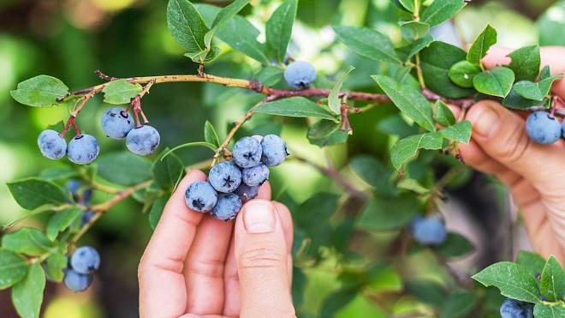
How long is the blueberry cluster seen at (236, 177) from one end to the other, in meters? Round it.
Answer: 0.04 m.
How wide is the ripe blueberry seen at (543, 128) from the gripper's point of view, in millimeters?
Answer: 14 mm.
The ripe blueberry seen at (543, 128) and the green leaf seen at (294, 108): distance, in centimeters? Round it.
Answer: 10 cm.
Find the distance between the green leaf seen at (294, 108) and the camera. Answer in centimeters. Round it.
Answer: 33 cm.
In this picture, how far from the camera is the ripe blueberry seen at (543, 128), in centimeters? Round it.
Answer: 34 cm.
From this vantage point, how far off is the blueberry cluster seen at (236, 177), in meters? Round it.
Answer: 0.32 m.
